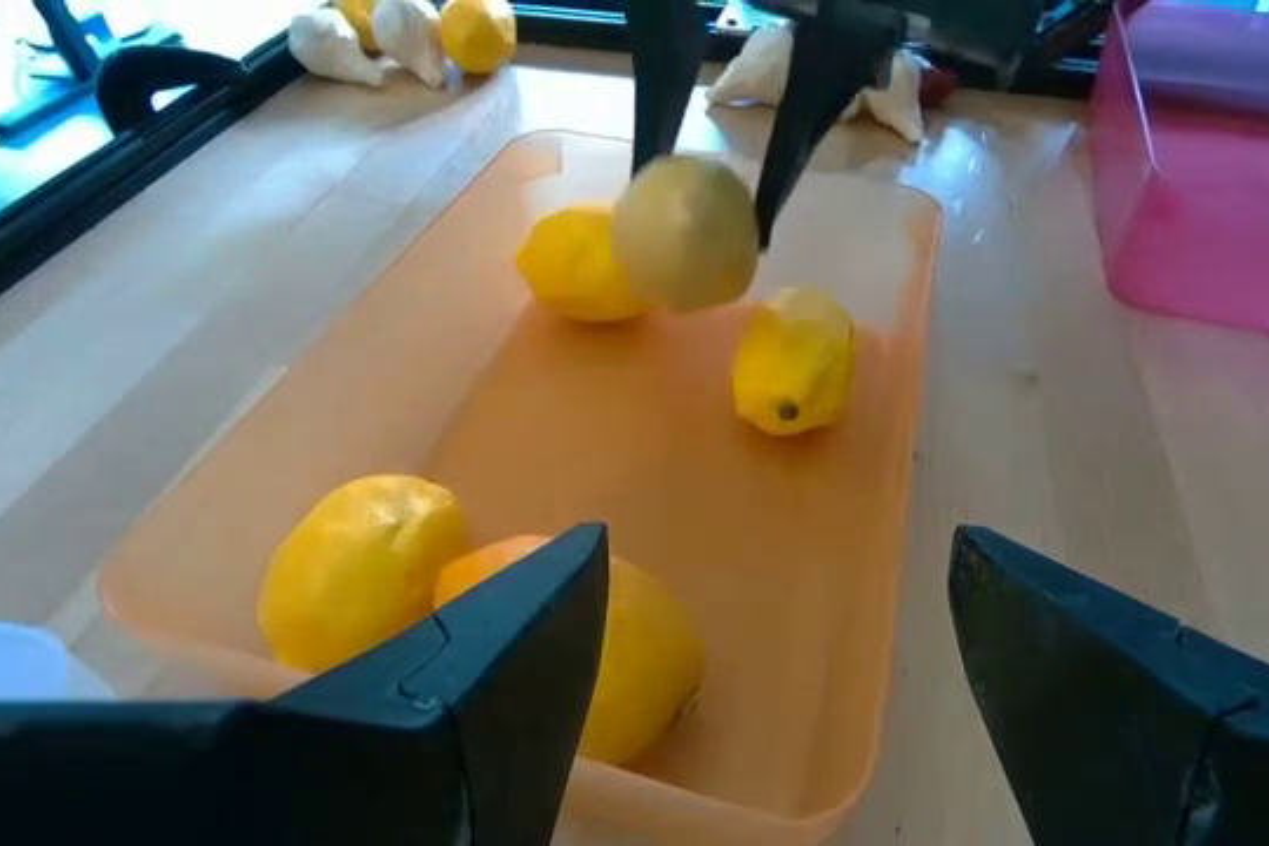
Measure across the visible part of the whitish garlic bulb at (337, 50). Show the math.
Actual size ≈ 3.8 cm
Opposite edges: (311, 71), (355, 37)
Apparent size = √((355 − 311)² + (71 − 37)²) = 56 px
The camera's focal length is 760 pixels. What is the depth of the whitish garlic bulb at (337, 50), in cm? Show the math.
Depth = focal length × actual size ÷ apparent size = 760 × 3.8 ÷ 56 = 51.6 cm
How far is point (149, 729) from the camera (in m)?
0.04
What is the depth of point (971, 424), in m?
0.31
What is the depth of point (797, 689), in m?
0.23
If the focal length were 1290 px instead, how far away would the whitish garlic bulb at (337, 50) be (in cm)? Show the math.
Depth = focal length × actual size ÷ apparent size = 1290 × 3.8 ÷ 56 = 87.5 cm
